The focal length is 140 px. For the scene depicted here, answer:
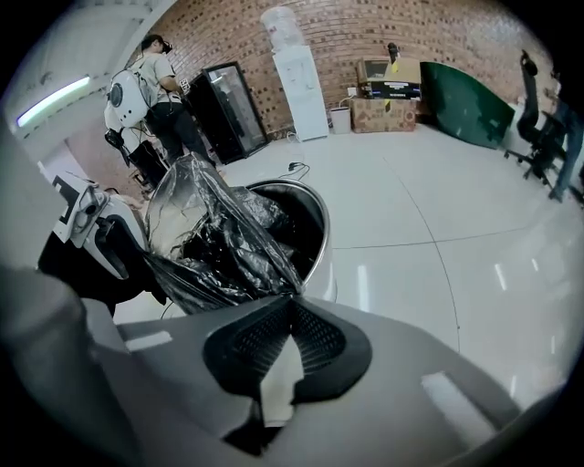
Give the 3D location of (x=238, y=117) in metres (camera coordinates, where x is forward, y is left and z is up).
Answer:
(1.233, 0.607, 1.248)

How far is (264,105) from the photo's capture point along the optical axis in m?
1.30

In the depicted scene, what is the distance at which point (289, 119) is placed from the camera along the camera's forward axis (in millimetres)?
1420

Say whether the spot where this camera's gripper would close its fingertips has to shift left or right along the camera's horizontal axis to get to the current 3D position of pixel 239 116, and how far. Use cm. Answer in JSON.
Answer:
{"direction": "left", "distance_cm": 59.1}

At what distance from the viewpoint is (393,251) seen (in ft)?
1.26

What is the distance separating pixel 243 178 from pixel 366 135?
117.8cm

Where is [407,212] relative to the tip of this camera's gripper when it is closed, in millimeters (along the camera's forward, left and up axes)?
(343, -461, 114)

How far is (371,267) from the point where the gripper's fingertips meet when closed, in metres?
0.37

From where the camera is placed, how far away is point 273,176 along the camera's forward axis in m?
0.93

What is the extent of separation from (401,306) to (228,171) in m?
1.65

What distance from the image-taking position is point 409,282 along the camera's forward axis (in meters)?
0.31

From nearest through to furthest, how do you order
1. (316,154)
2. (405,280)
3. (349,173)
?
(405,280) → (349,173) → (316,154)

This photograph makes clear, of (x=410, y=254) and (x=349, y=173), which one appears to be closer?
(x=410, y=254)

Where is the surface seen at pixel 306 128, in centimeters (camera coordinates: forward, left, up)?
(115.7, -13.0, 97.3)

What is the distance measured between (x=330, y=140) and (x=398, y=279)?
1.26 metres

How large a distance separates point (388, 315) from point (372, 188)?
53.4 cm

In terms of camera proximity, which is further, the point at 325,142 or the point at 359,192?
the point at 325,142

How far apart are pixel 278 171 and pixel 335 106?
117.6 cm

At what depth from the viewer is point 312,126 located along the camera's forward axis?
1.14m

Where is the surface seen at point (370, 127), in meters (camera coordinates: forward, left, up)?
(1.027, -0.733, 0.960)

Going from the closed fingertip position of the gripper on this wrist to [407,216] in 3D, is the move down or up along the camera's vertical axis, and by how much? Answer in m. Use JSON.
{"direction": "up", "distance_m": 0.098}

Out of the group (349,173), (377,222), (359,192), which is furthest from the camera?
(349,173)

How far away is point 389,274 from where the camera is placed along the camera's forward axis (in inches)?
13.67

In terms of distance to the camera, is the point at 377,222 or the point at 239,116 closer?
the point at 377,222

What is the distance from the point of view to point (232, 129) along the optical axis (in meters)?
1.25

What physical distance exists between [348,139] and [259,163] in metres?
0.84

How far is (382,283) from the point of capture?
0.34 metres
